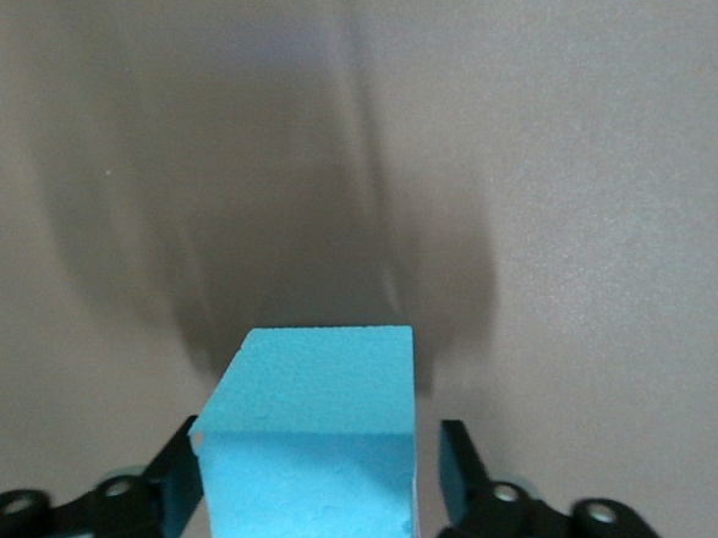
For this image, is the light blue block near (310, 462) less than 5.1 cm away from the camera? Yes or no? No.
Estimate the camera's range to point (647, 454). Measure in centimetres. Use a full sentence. The depth at point (647, 454) is 16.7 cm.
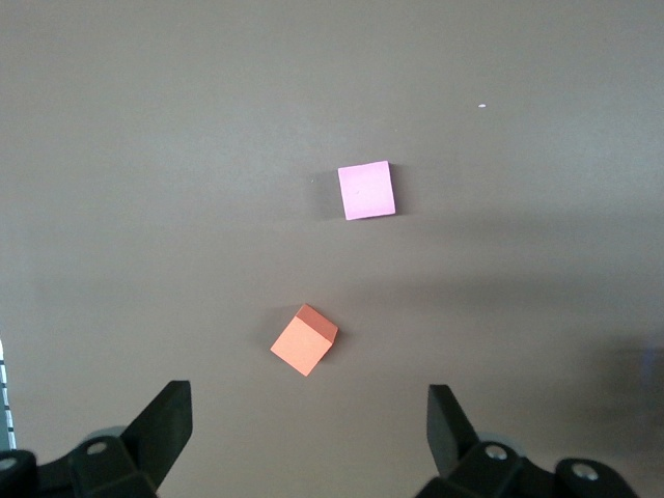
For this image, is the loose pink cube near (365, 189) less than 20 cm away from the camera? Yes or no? No.
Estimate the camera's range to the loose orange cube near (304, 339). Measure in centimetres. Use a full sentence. The depth at the loose orange cube near (304, 339) is 51.6 cm.
